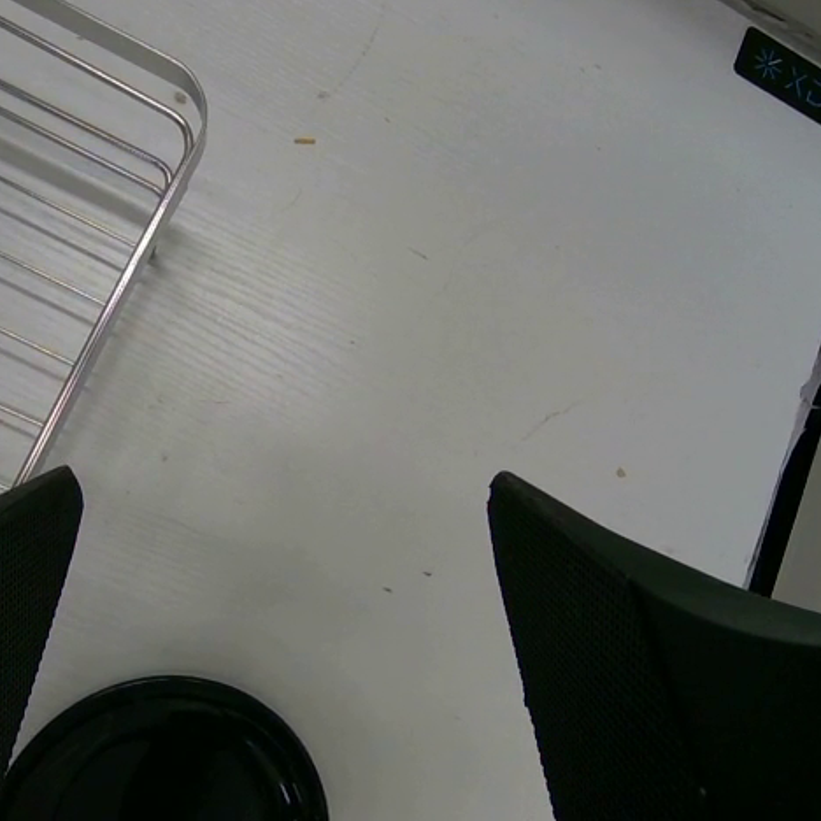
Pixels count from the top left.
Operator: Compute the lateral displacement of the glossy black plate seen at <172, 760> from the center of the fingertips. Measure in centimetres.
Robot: About 5.7 centimetres to the left, I think.
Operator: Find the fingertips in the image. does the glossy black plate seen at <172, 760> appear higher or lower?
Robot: The glossy black plate seen at <172, 760> is lower in the image.
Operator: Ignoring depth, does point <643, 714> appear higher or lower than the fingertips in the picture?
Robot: In the picture, point <643, 714> appears lower than the fingertips.
